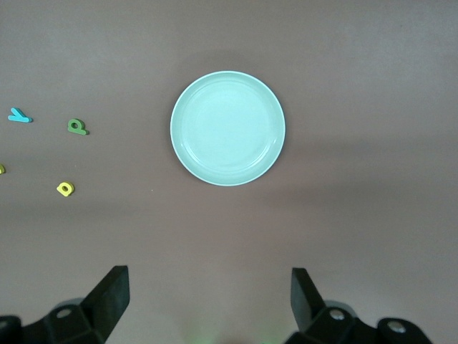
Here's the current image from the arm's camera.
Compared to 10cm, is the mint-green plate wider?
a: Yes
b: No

a: Yes

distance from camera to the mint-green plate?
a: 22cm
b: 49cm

b: 49cm

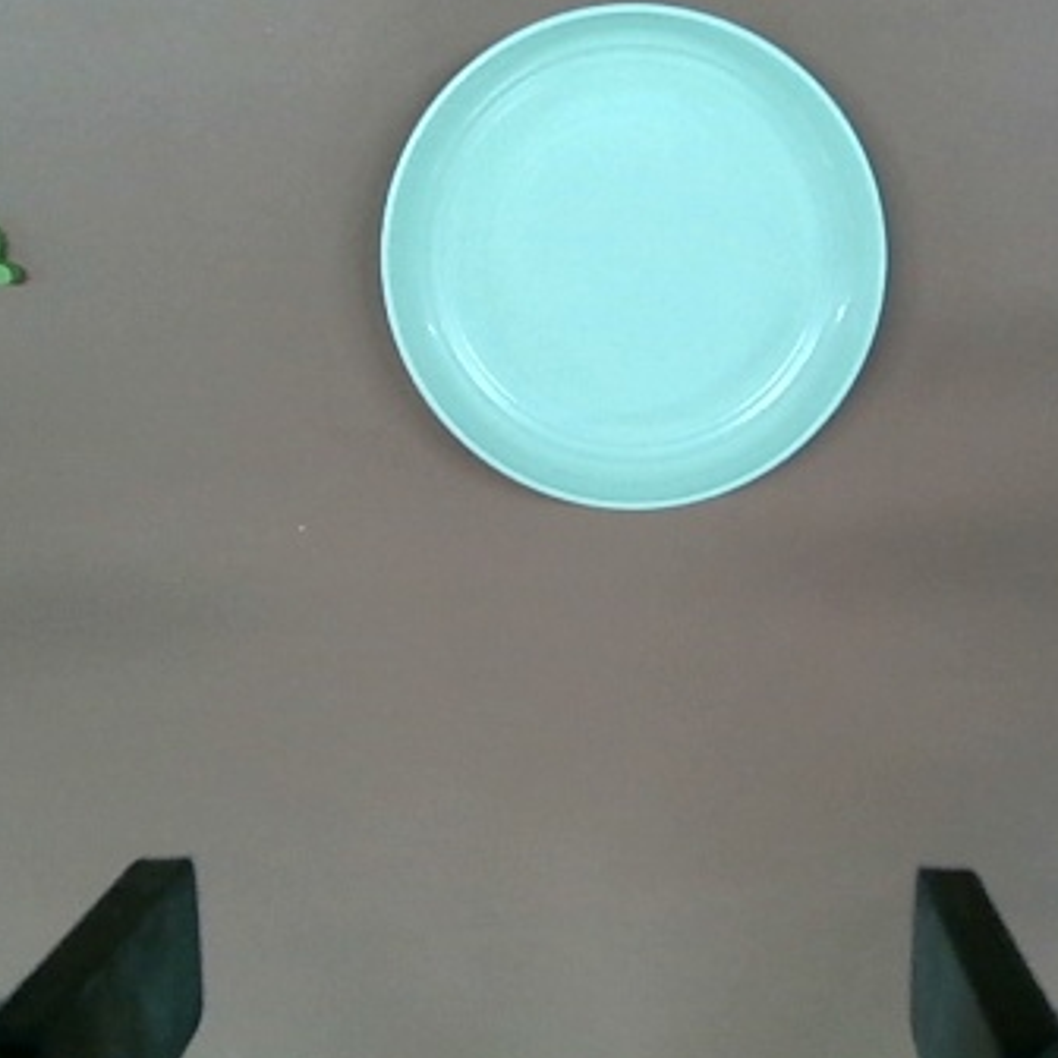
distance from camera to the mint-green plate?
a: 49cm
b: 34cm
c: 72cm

a: 49cm

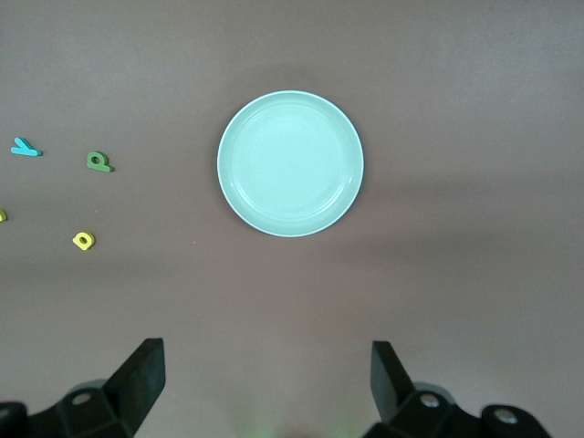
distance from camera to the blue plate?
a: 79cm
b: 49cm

b: 49cm

